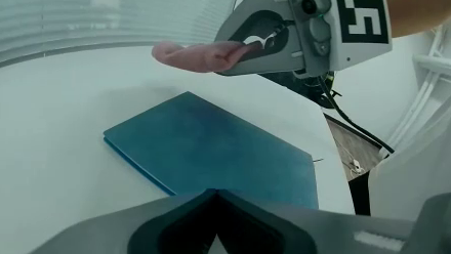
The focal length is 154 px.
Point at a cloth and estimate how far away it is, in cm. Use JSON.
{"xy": [189, 56], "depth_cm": 14.5}
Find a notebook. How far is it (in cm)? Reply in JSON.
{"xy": [212, 154], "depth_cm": 15.4}
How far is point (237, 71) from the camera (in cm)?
16.6
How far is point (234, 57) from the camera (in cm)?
14.5
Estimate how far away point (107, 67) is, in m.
0.267
